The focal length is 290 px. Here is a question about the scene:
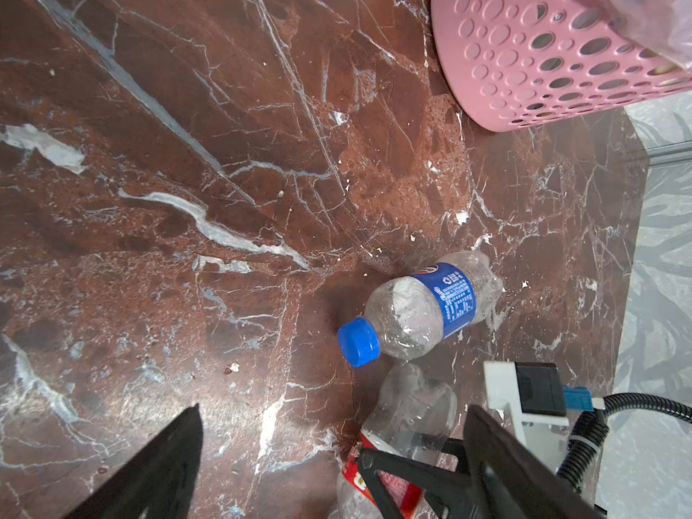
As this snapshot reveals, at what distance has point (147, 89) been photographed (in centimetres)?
16.5

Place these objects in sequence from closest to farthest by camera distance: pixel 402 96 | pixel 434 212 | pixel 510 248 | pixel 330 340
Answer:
pixel 330 340 < pixel 402 96 < pixel 434 212 < pixel 510 248

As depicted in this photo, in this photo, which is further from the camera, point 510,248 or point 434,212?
point 510,248

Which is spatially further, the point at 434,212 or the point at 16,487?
the point at 434,212

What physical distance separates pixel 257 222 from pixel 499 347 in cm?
33.5

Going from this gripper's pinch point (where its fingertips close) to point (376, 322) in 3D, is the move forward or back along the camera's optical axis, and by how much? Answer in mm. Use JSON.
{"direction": "forward", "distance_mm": 124}

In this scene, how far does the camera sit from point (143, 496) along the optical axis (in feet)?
0.213

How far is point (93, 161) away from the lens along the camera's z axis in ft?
0.501

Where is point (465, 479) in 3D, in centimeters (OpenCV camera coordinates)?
(7.1, 12.3, 17.8)

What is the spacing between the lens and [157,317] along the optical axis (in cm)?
17.2

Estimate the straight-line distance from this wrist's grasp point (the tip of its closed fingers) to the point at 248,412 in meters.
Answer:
0.138

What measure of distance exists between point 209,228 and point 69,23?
118 mm

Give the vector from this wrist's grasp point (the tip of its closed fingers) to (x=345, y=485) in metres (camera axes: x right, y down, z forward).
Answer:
(0.004, 0.110, 0.128)

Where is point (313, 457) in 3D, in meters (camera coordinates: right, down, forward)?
(-0.027, 0.150, 0.235)

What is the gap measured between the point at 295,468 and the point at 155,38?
29.0 centimetres

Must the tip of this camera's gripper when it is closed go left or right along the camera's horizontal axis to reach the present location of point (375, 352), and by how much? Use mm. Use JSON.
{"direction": "right", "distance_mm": 26}

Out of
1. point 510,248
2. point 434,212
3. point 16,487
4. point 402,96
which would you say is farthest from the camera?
point 510,248

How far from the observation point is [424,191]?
0.294 meters

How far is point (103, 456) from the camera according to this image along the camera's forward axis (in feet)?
0.525

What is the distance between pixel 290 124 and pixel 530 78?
203 mm

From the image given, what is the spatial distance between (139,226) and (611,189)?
737 millimetres

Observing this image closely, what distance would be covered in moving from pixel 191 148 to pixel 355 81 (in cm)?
14.4

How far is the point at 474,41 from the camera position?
0.256 meters

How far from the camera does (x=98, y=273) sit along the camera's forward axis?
156 mm

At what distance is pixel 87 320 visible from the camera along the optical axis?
0.154m

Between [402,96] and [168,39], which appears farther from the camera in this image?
[402,96]

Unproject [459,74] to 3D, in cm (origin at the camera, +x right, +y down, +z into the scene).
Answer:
(10.8, -16.5, 28.3)
